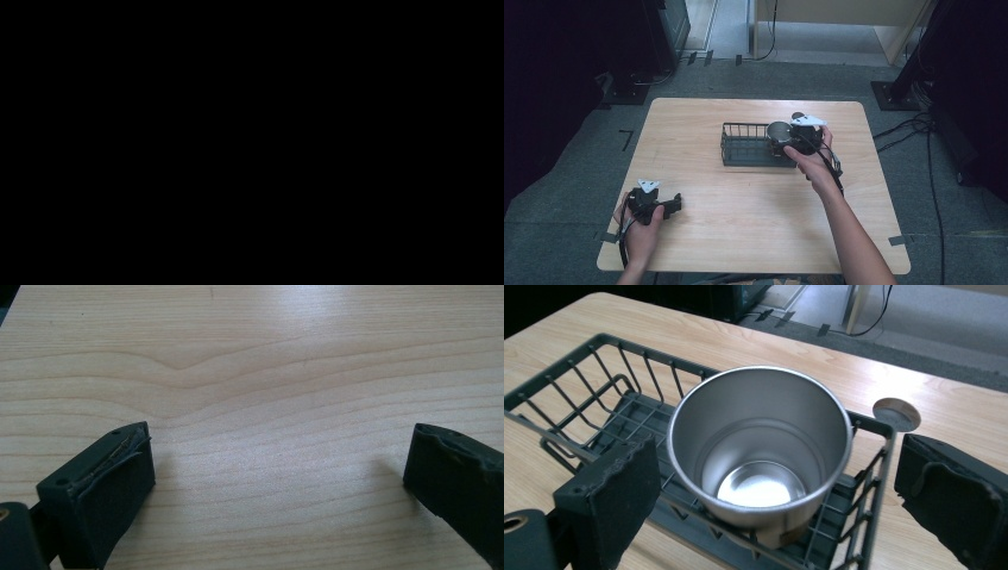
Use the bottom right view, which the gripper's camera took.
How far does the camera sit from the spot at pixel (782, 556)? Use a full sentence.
Looking through the camera, the spot at pixel (782, 556) is about 0.108 m away.
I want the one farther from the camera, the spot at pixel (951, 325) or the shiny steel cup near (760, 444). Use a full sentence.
From the camera's viewpoint, the farther of the spot at pixel (951, 325) and the shiny steel cup near (760, 444) is the spot at pixel (951, 325).
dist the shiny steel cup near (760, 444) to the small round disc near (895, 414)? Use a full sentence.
The 3D distance between the shiny steel cup near (760, 444) and the small round disc near (895, 414) comes to 0.209 m.
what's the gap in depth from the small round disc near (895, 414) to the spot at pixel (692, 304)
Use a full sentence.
In this image, the spot at pixel (692, 304) is behind the small round disc near (895, 414) by roughly 1.056 m.
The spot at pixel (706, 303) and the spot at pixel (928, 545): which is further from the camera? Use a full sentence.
Of the spot at pixel (706, 303) and the spot at pixel (928, 545), the more remote from the camera is the spot at pixel (706, 303).
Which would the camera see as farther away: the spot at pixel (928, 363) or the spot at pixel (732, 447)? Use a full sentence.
Between the spot at pixel (928, 363) and the spot at pixel (732, 447), the one lying at greater depth is the spot at pixel (928, 363).
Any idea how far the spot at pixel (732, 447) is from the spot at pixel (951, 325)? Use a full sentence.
The distance of the spot at pixel (732, 447) from the spot at pixel (951, 325) is about 1.937 m.
